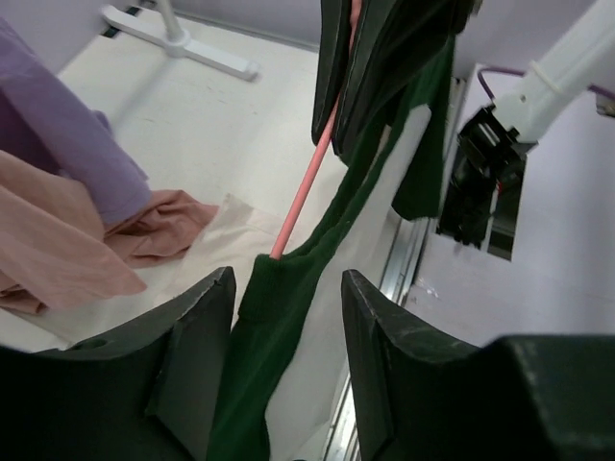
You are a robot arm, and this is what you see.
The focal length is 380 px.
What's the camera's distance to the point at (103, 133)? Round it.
38 centimeters
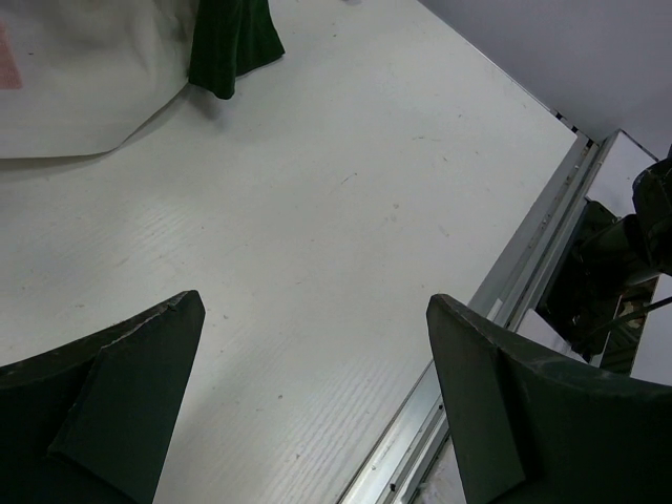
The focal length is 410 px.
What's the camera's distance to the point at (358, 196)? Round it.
38 centimeters
